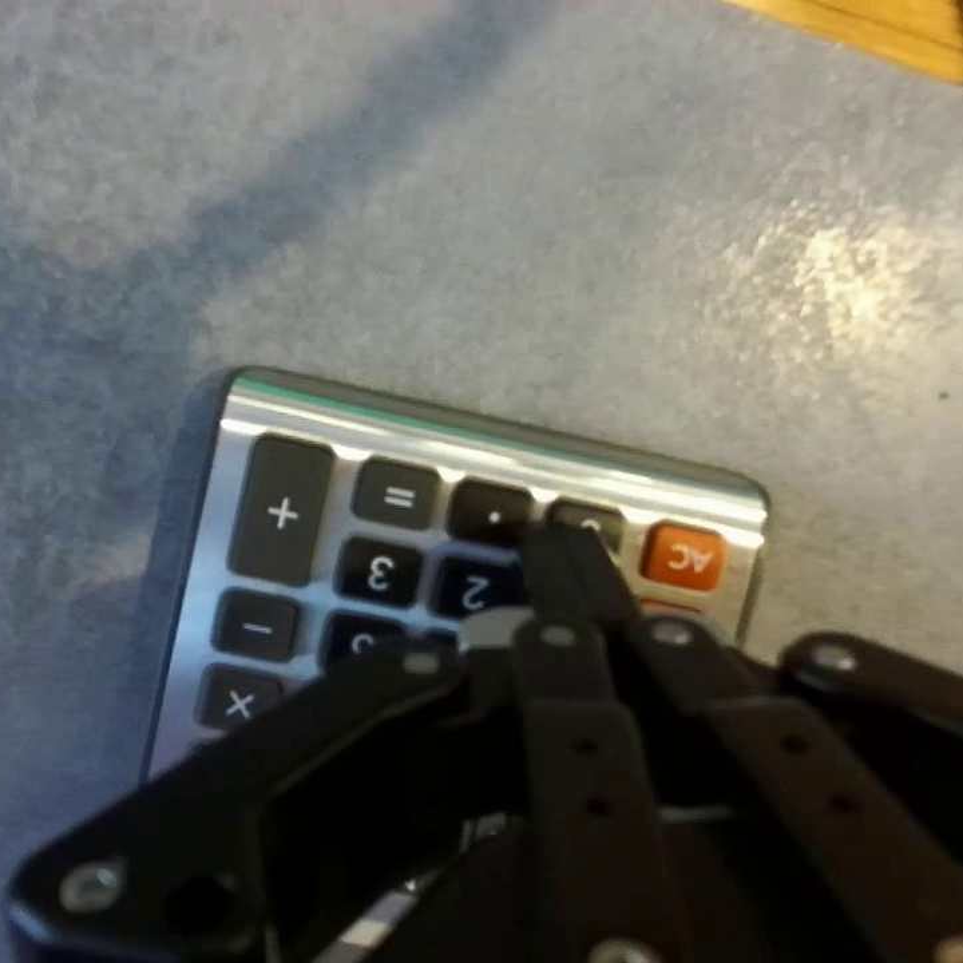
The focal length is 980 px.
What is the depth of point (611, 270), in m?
0.181
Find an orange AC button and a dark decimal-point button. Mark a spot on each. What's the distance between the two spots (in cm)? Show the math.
Orange AC button: pixel (682, 558), depth ~ 17.7 cm
Dark decimal-point button: pixel (492, 512), depth ~ 17.4 cm
Gap in the image plane ~ 3.6 cm
Depth gap = 17.7 - 17.4 = 0.3 cm
Total distance = sqrt(gap in the image plane**2 + depth gap**2) = sqrt(3.6**2 + 0.3**2) = 3.6 cm
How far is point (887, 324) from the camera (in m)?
0.185
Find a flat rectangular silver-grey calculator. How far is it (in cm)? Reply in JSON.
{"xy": [428, 546], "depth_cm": 17.5}
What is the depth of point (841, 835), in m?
0.083
